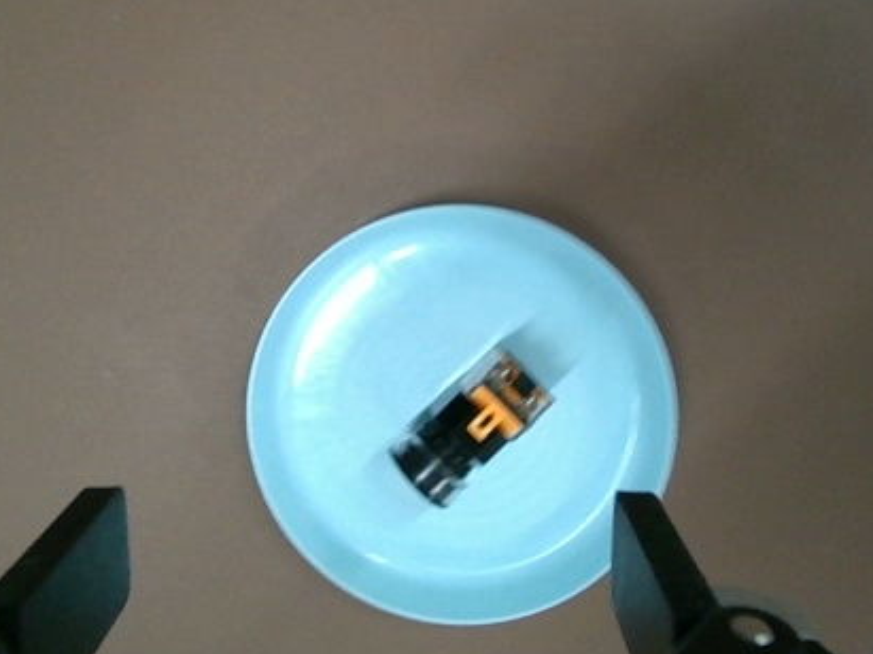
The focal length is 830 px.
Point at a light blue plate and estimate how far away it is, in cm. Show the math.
Location: (400, 306)
Endpoints: (338, 585), (579, 240)
Size in the image = sqrt((579 - 338)**2 + (585 - 240)**2) = 421 px
True size ~ 18.6 cm
Distance from the camera = focal length * true size / size in the image = 830 * 18.6 / 421 = 36.7 cm
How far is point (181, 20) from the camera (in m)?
0.368
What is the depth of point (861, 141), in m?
0.353
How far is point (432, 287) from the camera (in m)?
0.363
